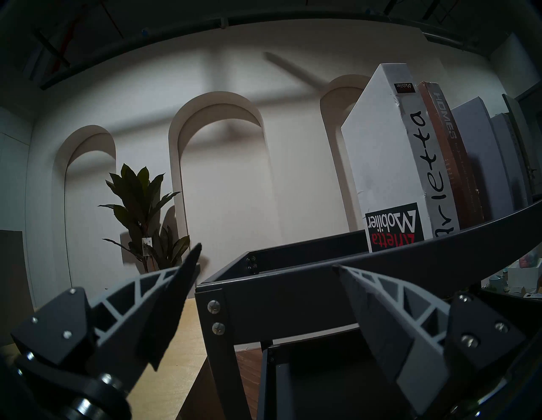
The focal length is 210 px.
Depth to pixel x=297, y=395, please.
37.2 cm

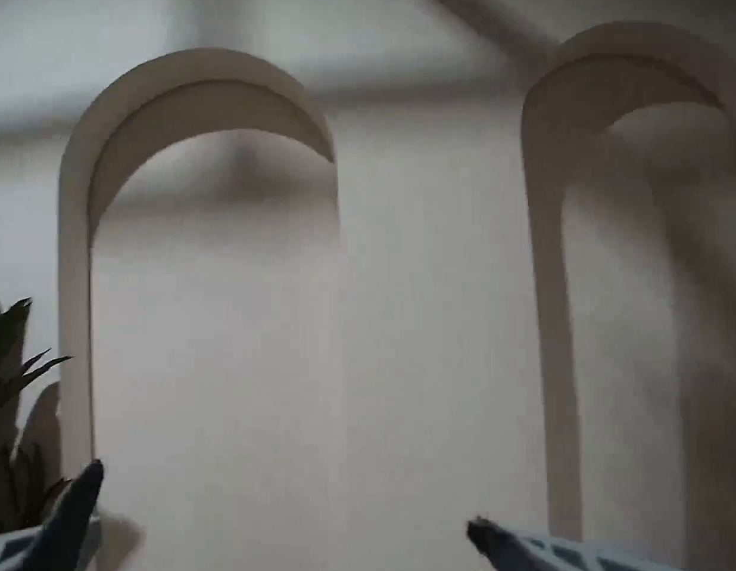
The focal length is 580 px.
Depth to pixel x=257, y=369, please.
168.2 cm

